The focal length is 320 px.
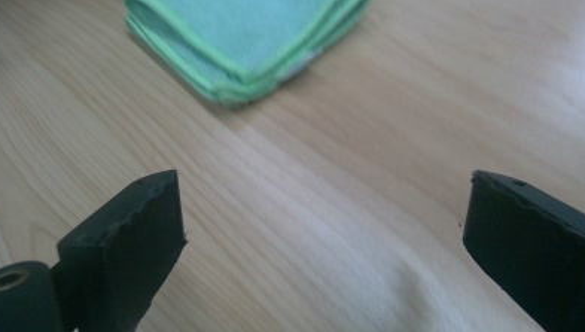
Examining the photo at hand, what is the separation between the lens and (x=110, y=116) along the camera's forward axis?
0.19 m

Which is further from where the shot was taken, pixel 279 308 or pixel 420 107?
pixel 420 107

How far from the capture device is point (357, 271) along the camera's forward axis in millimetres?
134

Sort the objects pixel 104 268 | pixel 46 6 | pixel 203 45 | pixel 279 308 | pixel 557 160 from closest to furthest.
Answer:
pixel 104 268 → pixel 279 308 → pixel 557 160 → pixel 203 45 → pixel 46 6

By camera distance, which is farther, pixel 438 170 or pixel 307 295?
pixel 438 170

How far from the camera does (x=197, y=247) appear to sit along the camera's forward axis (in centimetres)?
14.4

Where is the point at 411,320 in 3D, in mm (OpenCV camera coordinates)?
(46, 59, 123)

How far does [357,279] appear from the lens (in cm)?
13.2

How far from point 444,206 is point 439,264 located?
0.03 meters

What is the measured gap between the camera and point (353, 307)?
0.417 ft

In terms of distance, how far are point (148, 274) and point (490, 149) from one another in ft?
0.52

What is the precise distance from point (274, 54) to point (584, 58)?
180mm

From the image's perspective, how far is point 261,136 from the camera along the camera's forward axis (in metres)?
0.17

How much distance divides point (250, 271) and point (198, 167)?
61 mm

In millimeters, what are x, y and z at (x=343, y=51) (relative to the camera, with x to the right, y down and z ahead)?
(32, -73, 204)

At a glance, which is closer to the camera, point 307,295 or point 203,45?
point 307,295

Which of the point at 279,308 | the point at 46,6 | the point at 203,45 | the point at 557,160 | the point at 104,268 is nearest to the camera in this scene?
the point at 104,268

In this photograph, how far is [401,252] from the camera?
0.14m

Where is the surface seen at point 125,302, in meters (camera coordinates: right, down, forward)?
(-0.034, 0.028, 0.065)

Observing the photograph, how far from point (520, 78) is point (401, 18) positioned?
8.3 cm

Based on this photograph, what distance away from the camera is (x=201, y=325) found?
0.420 ft

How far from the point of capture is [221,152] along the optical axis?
17.0cm

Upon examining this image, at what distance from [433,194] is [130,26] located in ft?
0.72
